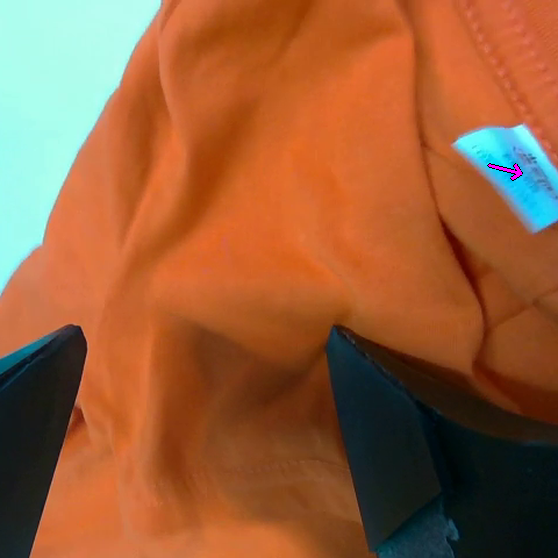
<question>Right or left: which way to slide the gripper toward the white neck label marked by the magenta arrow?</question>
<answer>For the white neck label marked by the magenta arrow, it's right.</answer>
